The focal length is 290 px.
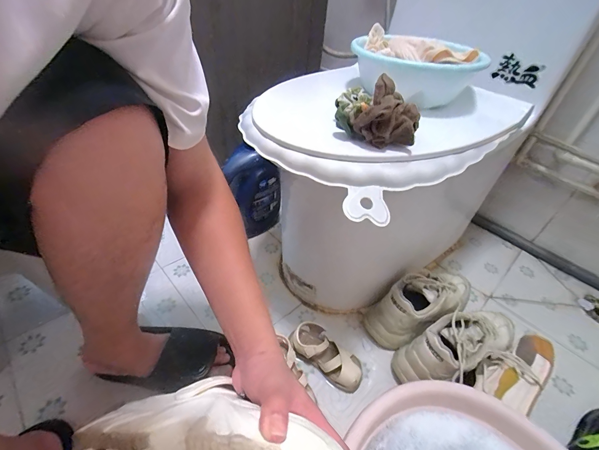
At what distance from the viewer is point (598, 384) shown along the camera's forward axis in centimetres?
61.3

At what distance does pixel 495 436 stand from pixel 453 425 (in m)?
0.060

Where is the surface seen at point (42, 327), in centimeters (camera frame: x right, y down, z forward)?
(-51.6, 20.5, 58.3)

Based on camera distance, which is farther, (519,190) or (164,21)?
(519,190)

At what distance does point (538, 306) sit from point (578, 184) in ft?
1.104

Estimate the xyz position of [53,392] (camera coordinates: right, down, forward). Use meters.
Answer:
(-0.448, 0.304, 0.528)

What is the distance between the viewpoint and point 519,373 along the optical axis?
0.509 metres

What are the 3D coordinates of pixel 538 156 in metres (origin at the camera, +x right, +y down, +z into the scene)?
(0.651, -0.185, 0.791)

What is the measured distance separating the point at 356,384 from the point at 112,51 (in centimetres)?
59.1

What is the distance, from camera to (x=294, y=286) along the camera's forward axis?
0.683m

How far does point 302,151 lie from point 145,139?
195 mm

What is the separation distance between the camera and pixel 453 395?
431mm

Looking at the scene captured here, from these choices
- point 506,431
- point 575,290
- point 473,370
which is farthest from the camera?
point 575,290

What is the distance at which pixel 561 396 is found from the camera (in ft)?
1.951

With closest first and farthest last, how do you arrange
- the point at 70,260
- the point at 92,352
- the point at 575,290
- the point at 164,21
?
the point at 164,21, the point at 70,260, the point at 92,352, the point at 575,290

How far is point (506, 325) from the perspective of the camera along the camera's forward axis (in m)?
0.609

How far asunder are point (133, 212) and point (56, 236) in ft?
0.215

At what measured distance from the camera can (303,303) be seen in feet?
2.255

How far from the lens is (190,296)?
681 mm

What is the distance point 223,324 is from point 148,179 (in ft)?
0.611

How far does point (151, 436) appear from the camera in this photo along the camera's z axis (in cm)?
24.6

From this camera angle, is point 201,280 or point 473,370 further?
point 473,370

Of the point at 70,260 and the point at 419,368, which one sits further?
the point at 419,368
